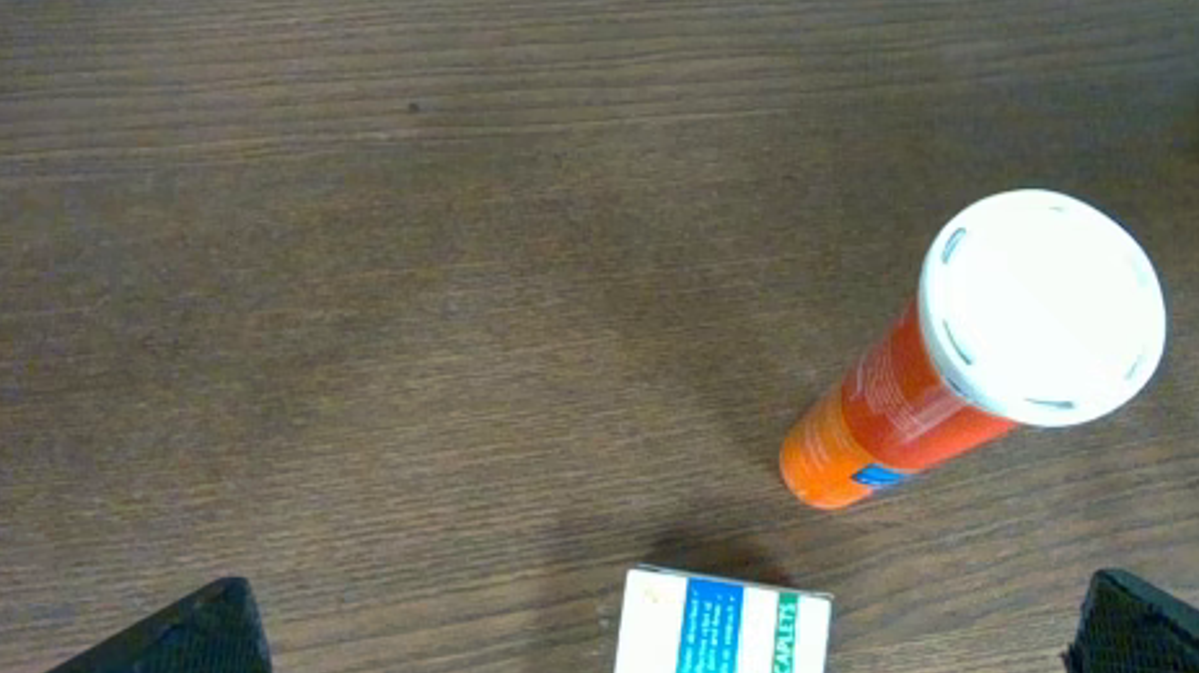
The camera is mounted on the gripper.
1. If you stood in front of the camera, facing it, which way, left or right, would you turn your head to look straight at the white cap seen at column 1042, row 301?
Left
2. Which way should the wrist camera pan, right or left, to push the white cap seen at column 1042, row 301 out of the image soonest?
Left
